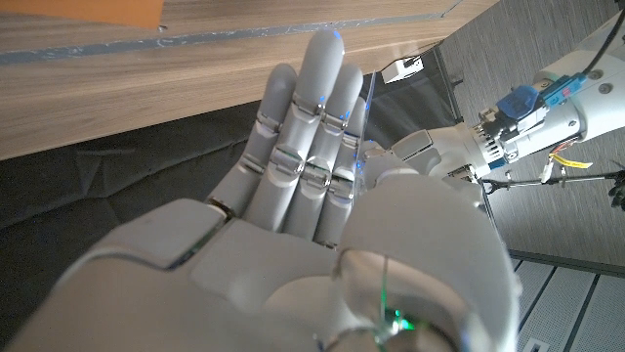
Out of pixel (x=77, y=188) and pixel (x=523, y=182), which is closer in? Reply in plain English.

Pixel (x=77, y=188) is in front.

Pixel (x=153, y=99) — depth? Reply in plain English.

Estimated at 37.9 cm.

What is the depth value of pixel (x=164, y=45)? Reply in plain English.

27.5 cm.

